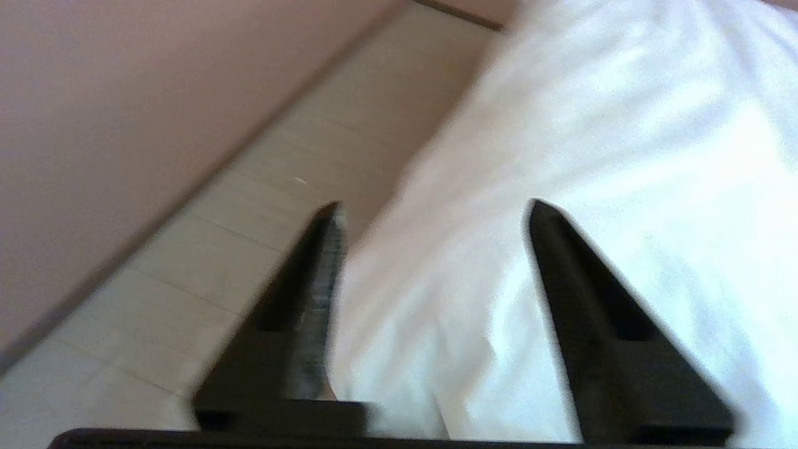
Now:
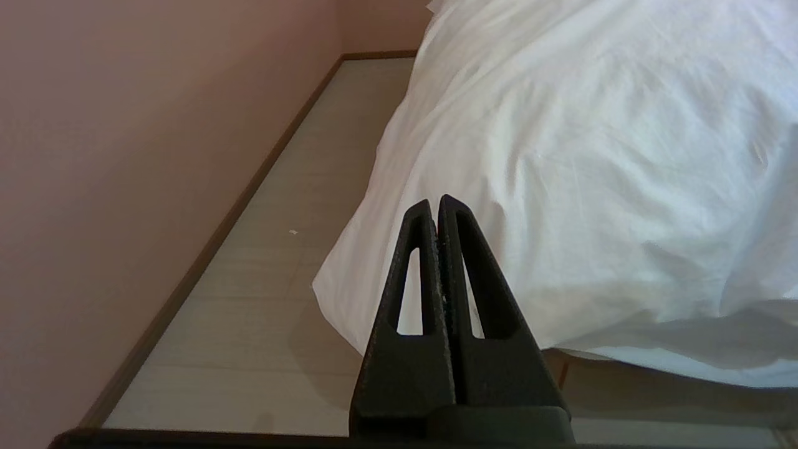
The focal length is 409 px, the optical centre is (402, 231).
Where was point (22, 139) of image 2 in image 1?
[78, 37]
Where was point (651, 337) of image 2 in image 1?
out of view
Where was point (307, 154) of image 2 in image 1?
[347, 100]
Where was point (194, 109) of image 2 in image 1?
[253, 31]
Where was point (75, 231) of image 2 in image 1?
[104, 135]
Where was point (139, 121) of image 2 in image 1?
[196, 36]
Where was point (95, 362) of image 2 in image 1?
[89, 257]
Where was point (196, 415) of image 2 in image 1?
[167, 335]
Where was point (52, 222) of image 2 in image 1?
[85, 124]
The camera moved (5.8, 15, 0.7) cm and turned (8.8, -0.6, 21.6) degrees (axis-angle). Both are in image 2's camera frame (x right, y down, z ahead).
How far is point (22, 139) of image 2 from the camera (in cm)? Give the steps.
Same point in image 1: (78, 37)
Lens distortion: small
Without the rotation = (78, 37) rotated by (-8.8, 0.6, -21.6) degrees = (61, 232)
Shift in y = 232 - 139 = 93 px
Pixels from centre = 232 - 231 = 1 px
Depth = (focal length * move down - pixels from centre * move ahead) / shift = (409 * 15 - 1 * 0.7) / 93 = (6135 - 0.7) / 93 = 6134.3 / 93 = 66.0 cm
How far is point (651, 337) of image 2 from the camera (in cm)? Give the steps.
Same point in image 1: out of view, so can't triangulate
Estimated depth ~ 44.9 cm
